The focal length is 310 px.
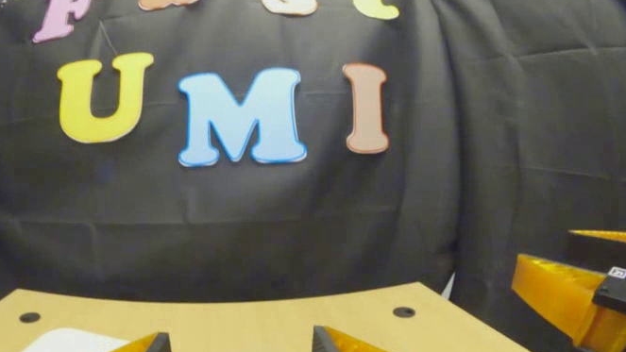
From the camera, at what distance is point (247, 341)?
0.553 metres

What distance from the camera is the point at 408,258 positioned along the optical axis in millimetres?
1099

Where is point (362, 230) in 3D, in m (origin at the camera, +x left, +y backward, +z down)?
(-0.182, -1.063, 0.218)

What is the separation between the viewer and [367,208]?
42.19 inches

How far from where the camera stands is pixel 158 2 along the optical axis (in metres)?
0.918

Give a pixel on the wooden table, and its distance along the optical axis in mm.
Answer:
(250, 323), 635 mm

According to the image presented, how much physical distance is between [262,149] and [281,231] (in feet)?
1.048

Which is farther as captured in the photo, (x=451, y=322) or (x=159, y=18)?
(x=159, y=18)

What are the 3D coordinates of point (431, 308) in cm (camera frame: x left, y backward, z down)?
(-35.5, -73.1, 40.0)

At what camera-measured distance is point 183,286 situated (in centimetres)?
89.0

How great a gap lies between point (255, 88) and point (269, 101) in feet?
0.239

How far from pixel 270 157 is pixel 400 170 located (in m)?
0.489

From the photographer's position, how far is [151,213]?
88.8cm

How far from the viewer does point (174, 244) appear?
35.39 inches

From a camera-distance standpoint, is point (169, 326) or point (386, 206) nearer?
point (169, 326)

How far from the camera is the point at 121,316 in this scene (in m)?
0.556

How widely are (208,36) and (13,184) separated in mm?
1011
